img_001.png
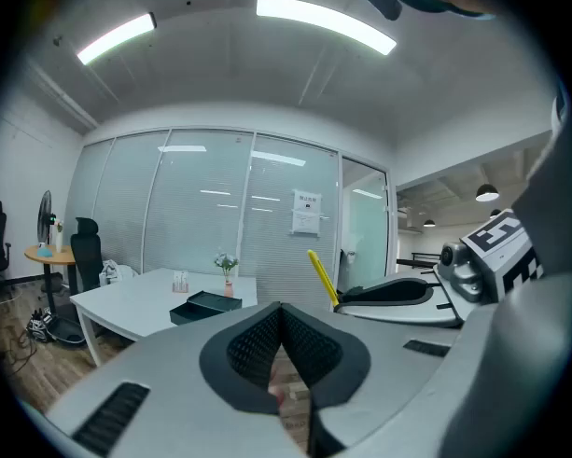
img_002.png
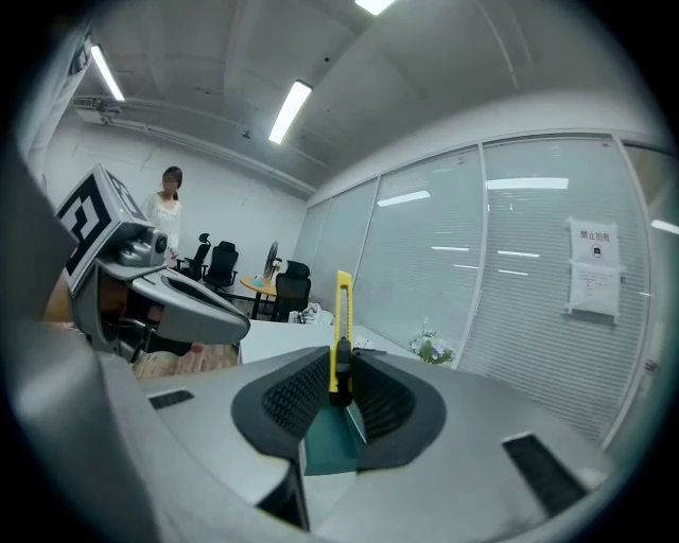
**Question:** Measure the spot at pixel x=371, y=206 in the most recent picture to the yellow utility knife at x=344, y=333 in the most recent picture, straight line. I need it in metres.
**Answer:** ~1.85 m.

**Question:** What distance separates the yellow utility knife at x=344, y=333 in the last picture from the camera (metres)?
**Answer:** ~0.12 m.

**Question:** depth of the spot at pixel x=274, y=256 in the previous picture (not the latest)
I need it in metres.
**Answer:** ~1.47 m.

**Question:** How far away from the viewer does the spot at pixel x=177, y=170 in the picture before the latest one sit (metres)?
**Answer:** ~1.30 m.

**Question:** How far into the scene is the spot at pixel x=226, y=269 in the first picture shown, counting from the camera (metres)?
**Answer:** ~0.80 m.

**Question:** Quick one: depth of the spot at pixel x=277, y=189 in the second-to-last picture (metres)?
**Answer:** ~1.53 m.

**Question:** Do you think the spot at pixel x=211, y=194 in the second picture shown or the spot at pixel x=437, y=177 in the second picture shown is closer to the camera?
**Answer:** The spot at pixel x=437, y=177 in the second picture shown.

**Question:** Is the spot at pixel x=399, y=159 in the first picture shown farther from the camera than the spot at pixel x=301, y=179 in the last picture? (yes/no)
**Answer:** No.

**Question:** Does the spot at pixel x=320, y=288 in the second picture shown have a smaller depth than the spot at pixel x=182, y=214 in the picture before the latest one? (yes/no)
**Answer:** No.

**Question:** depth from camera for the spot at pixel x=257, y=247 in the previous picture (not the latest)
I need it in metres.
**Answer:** ~1.44 m.

